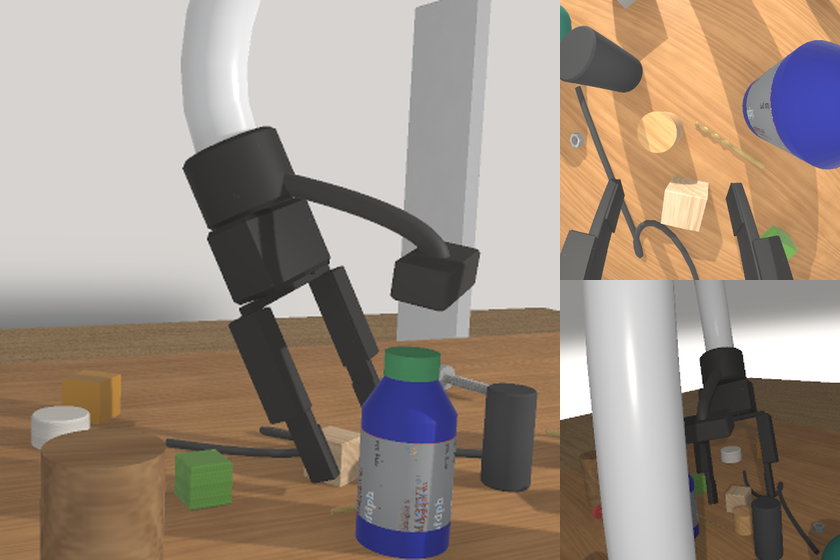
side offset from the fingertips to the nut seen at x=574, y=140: Left: 0.102 m.
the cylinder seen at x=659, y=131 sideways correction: Left: 0.009 m.
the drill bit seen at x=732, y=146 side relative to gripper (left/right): Right.
